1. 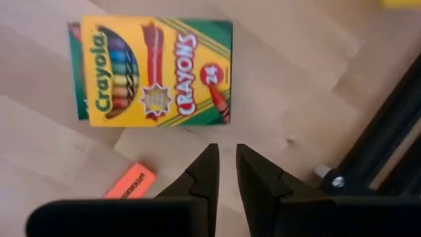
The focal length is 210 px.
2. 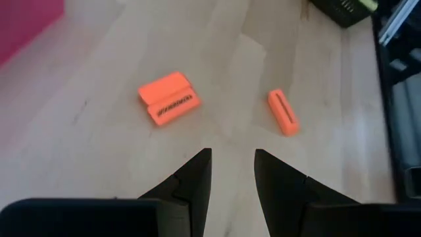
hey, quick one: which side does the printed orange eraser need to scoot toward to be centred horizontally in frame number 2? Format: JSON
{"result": "left"}

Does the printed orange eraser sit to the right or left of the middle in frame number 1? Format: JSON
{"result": "left"}

